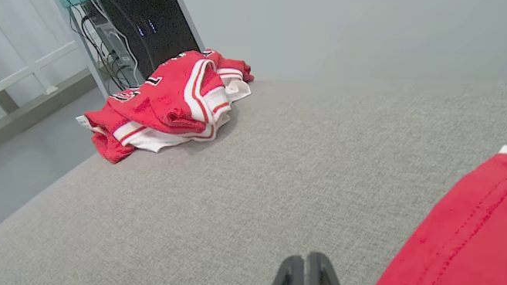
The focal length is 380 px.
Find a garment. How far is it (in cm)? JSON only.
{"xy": [167, 113], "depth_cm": 34.4}
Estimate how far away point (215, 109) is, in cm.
36.1
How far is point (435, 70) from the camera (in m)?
0.635
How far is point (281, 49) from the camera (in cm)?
81.5
